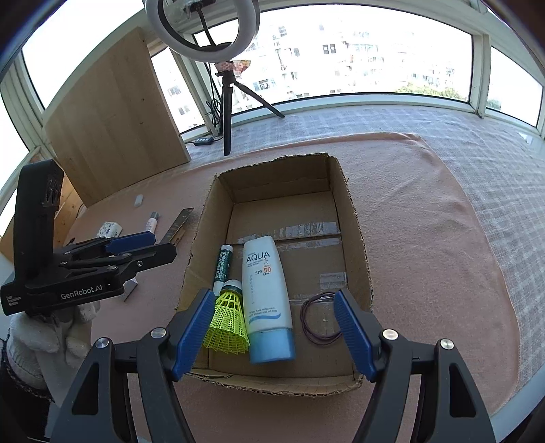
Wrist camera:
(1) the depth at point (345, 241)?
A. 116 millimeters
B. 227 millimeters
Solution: B.
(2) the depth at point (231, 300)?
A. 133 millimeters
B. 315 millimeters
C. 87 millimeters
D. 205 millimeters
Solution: D.
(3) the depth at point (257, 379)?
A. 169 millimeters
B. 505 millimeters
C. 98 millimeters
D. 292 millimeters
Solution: A.
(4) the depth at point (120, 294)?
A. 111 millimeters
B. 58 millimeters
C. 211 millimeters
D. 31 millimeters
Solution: A.
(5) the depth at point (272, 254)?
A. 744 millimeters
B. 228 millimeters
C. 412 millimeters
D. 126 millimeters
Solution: B.
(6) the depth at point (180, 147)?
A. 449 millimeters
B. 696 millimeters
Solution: A.
